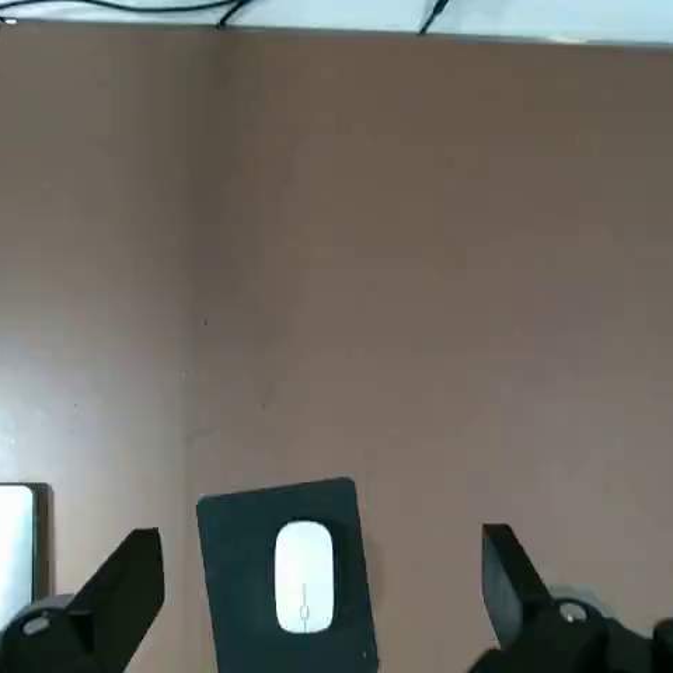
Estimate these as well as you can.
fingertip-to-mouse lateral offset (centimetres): left 4.1
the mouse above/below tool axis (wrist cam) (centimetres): down 21.0
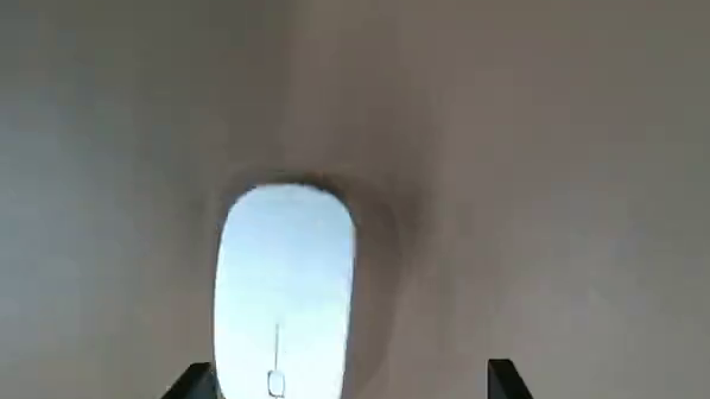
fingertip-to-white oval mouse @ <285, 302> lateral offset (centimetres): left 2.9
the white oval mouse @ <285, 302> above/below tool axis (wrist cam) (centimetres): up 1.3
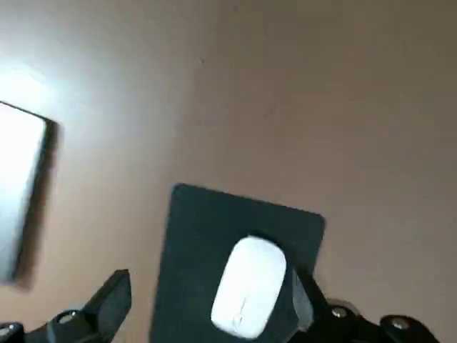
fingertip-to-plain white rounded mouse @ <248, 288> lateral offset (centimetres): right 2.7
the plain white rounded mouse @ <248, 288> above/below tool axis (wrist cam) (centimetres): down 6.8
